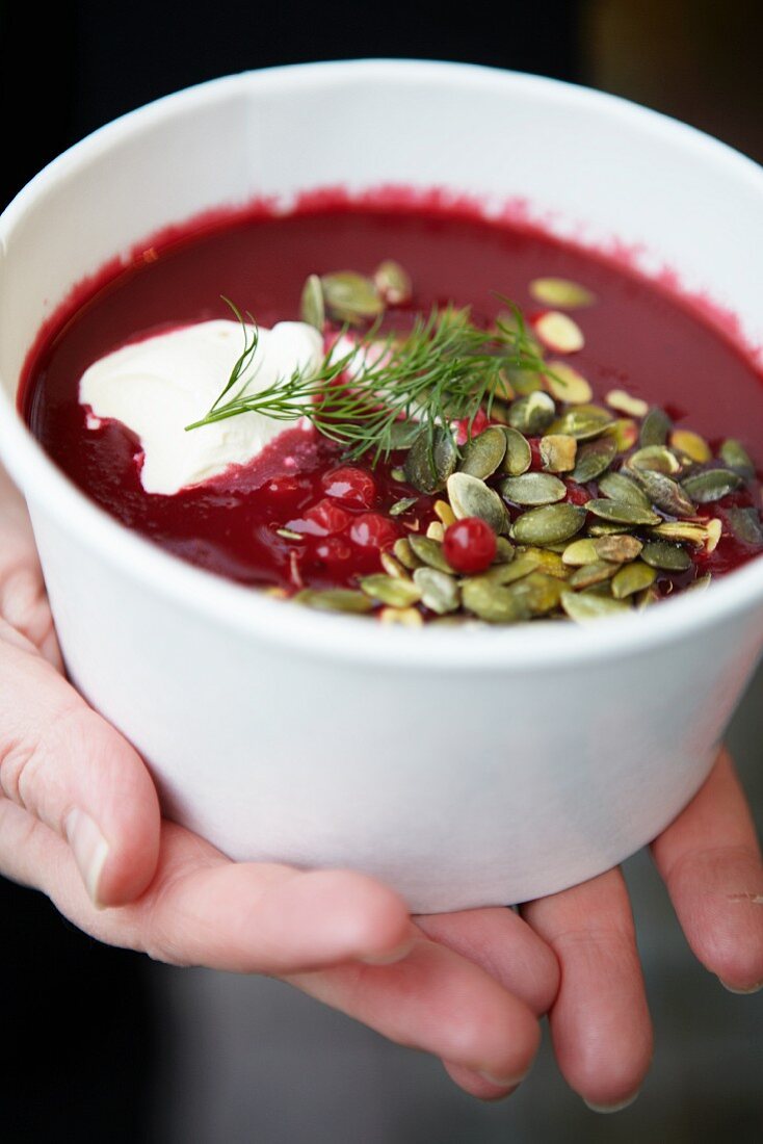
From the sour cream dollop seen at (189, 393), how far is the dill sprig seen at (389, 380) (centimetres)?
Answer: 3.4 centimetres.
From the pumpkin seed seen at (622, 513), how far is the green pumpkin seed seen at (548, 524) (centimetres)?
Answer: 1.3 centimetres.
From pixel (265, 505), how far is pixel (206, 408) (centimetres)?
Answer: 2.0 centimetres.
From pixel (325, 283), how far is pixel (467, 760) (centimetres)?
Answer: 11.7 centimetres.
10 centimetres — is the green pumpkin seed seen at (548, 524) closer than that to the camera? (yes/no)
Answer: No.
